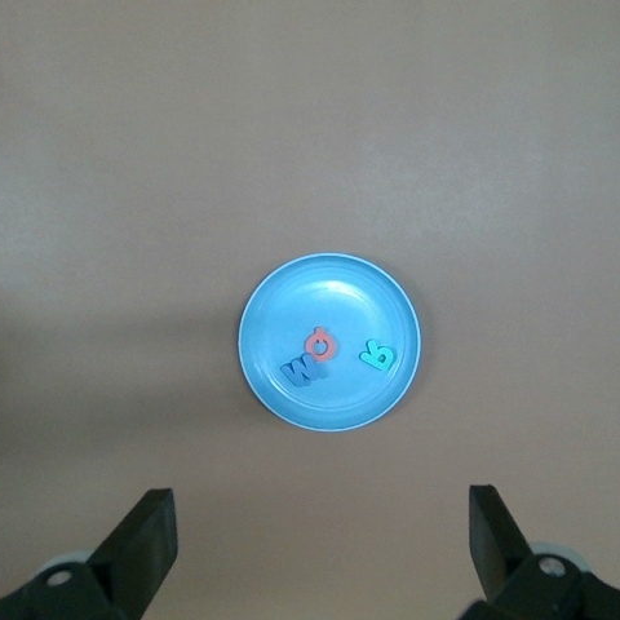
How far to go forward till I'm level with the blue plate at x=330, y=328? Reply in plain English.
The fingertips would draw level with the blue plate at x=330, y=328 after a forward move of 397 mm.
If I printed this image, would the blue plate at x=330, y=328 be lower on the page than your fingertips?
No.
